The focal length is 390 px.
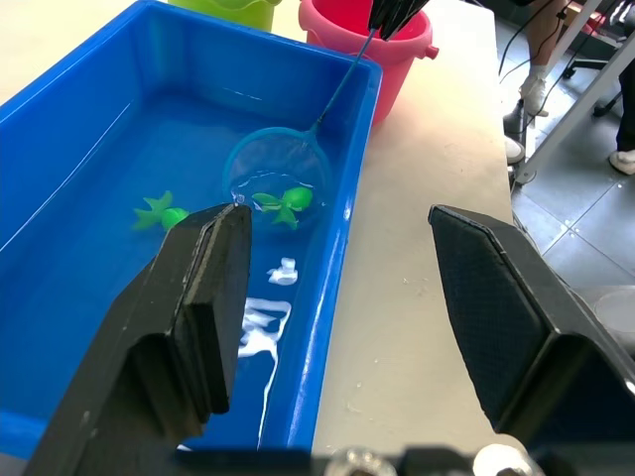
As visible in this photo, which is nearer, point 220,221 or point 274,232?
point 220,221

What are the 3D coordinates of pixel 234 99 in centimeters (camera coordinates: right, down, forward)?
(-6.6, -10.9, 31.2)

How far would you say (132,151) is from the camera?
0.887 ft

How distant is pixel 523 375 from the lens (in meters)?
0.06

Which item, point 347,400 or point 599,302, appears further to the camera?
point 599,302

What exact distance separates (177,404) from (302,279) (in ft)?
0.58

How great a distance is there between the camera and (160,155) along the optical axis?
10.83 inches

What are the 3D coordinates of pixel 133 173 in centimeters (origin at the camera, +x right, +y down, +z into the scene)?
(-12.2, -4.1, 25.7)

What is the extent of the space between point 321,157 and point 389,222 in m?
0.07

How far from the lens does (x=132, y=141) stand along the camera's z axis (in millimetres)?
278

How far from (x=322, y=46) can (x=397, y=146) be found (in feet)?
0.40

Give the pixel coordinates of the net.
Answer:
(277, 173)

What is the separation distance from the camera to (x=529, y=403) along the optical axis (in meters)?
0.06

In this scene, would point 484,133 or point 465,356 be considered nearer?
point 465,356

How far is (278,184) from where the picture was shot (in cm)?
27.0

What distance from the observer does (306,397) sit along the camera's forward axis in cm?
13.9

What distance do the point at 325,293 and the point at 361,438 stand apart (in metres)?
0.09

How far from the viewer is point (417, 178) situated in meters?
0.35
